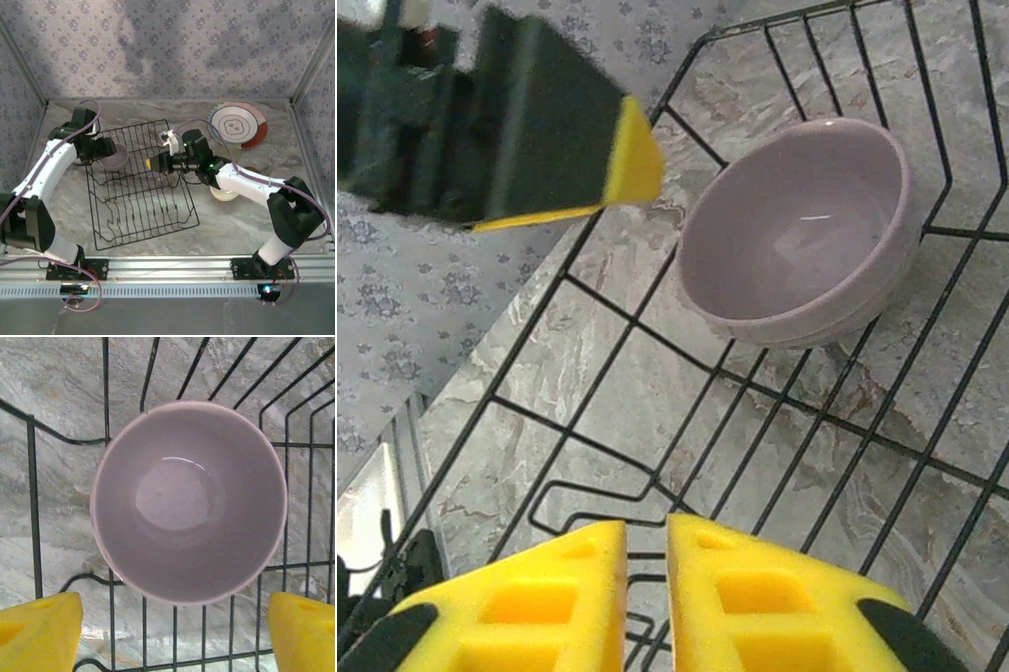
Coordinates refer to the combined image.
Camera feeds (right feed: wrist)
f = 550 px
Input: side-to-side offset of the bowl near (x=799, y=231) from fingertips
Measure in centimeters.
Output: 8.7 centimeters to the right
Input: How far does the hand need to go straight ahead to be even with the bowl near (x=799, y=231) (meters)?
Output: approximately 0.223 meters
